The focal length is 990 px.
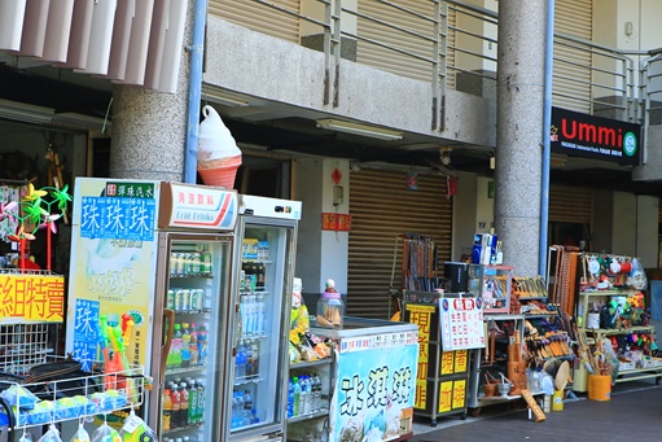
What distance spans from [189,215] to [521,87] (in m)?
6.62

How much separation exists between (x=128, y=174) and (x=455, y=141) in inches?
226

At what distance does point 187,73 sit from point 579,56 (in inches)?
395

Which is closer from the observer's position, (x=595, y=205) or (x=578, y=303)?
(x=578, y=303)

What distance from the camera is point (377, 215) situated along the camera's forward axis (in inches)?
554

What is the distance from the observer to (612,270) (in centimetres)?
1305

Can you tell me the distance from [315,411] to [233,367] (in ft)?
3.94

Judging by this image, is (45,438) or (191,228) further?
(191,228)

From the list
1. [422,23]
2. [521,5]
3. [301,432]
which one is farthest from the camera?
[422,23]

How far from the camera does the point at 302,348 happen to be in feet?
23.9

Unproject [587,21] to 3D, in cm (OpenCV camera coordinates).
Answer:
(405, -315, 1561)

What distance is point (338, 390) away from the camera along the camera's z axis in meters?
7.55

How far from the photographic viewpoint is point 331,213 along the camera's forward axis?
12876mm

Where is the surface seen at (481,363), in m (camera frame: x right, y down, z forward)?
(1.61, 1.52, 10.57)

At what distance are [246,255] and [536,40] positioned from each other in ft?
20.2

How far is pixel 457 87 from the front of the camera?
13752 mm

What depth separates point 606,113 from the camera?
15.3m

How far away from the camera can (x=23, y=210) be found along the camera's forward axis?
620 cm

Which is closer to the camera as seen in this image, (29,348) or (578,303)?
(29,348)

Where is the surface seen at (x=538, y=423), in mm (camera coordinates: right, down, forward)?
(2162, 2107, 10286)

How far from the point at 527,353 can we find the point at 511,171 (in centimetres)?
212

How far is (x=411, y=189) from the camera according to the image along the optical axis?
47.2 feet

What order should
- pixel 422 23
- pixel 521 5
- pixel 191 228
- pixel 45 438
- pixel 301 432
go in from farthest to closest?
pixel 422 23
pixel 521 5
pixel 301 432
pixel 191 228
pixel 45 438
